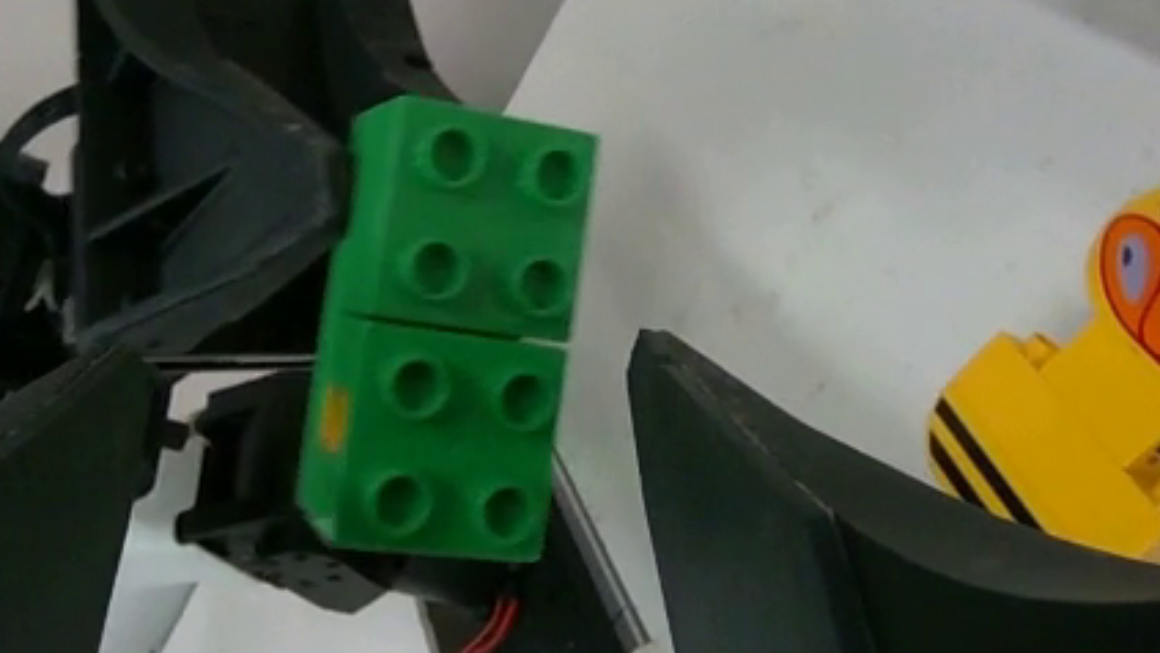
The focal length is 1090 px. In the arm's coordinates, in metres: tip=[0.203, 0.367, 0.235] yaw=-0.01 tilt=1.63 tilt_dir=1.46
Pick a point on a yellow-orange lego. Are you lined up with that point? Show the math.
Yellow-orange lego: pixel (1106, 437)
Where the gripper would land if lowered straight down: (426, 373)
Error right in the image ≈ 0.009 m
Error up in the image ≈ 0.045 m, ignoring height (the point only appears below the landing spot because of the viewpoint)
Image right, in the arm's axes = (cos(yaw), sin(yaw)) = (cos(-0.01), sin(-0.01)) = (1.000, -0.010)
Image up, in the arm's axes = (-sin(yaw), cos(yaw)) = (0.010, 1.000)
Move = error right * image right + error up * image up = 0.009 * (1.000, -0.010) + 0.045 * (0.010, 1.000) = (0.009, 0.045) m
New position = tip + move = (0.203, 0.367) + (0.009, 0.045) = (0.212, 0.412) m
Length of the move = sqrt(0.009^2 + 0.045^2) = 0.046 m
Lined up (within 0.02 m)? 0.046 >= 0.02, so no
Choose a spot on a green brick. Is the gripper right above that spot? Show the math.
Green brick: pixel (429, 443)
Where the gripper would land if lowered straight down: (426, 373)
Error right in the image ≈ -0.008 m
Error up in the image ≈ -0.004 m
Image right, in the arm's axes = (cos(yaw), sin(yaw)) = (cos(-0.01), sin(-0.01)) = (1.000, -0.010)
Image up, in the arm's axes = (-sin(yaw), cos(yaw)) = (0.010, 1.000)
Move = error right * image right + error up * image up = -0.008 * (1.000, -0.010) + (-0.004) * (0.010, 1.000) = (-0.008, -0.004) m
New position = tip + move = (0.203, 0.367) + (-0.008, -0.004) = (0.195, 0.363) m
Length of the move = sqrt((-0.008)^2 + (-0.004)^2) = 0.009 m
Lined up (within 0.02 m)? 0.009 < 0.02, so yes
